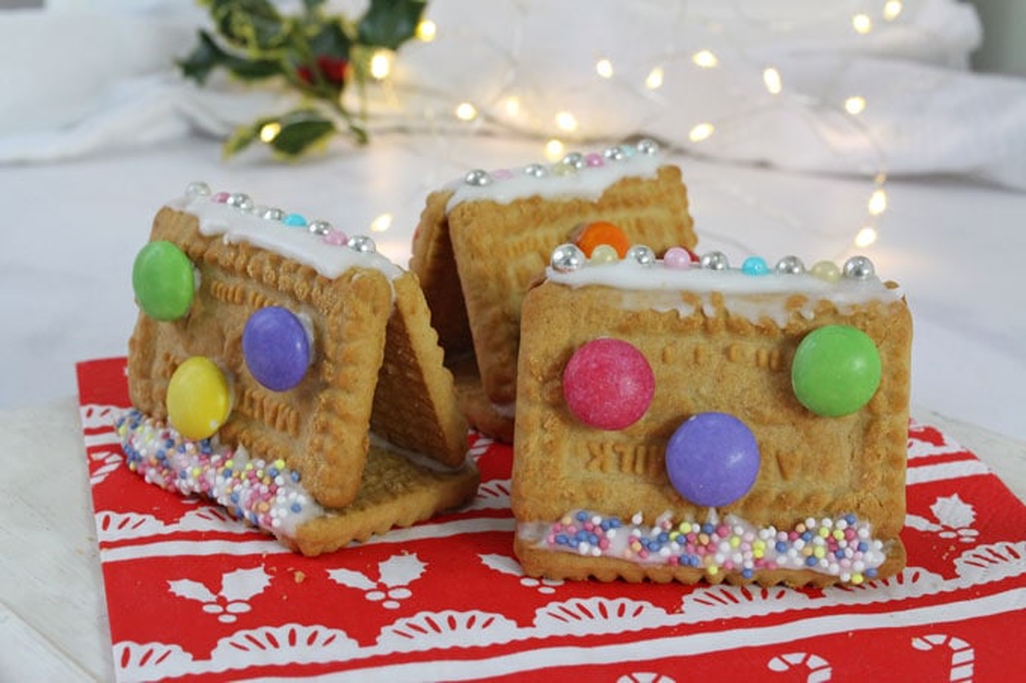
[request] width of the green candy button near (835,370), in millimeters?
[reply] 15 millimeters
[request] I'd like to know the width of the mini cookie house near (711,419). Answer in millimeters.
[reply] 64 millimeters
[request] Checking: how far is the green candy button near (835,370) from my camera right now, in millimeters?
[reply] 349 millimeters
